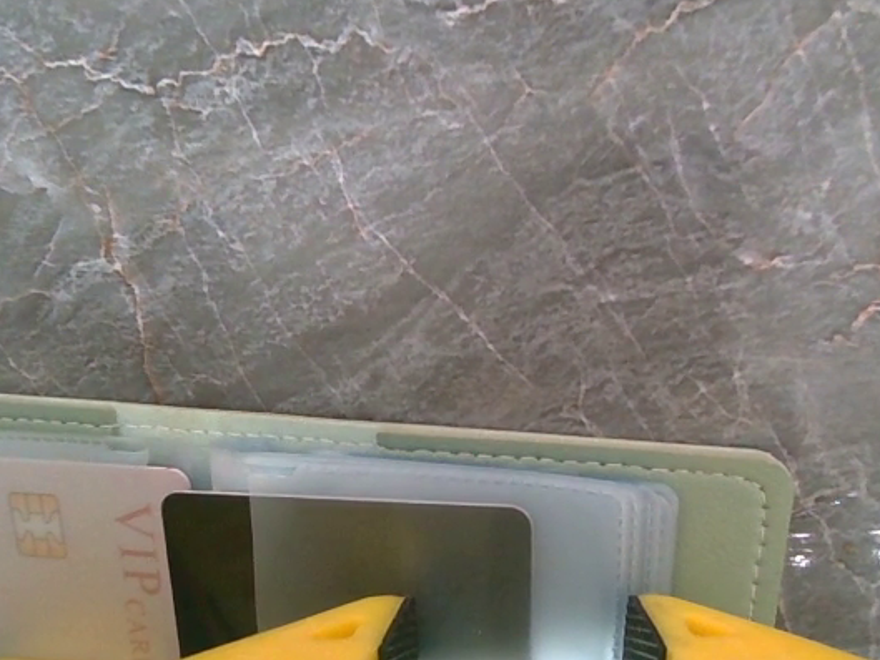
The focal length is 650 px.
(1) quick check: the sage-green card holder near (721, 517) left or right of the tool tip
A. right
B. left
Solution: A
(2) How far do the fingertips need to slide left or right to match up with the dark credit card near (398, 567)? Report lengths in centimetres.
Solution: 1.8 cm to the left
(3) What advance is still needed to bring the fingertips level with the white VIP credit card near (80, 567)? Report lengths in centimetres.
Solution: 1.3 cm
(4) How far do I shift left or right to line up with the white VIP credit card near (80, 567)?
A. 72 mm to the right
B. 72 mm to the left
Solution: B
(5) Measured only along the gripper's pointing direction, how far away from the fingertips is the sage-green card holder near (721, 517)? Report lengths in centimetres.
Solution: 0.6 cm
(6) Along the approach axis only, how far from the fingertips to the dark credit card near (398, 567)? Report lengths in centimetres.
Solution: 0.6 cm
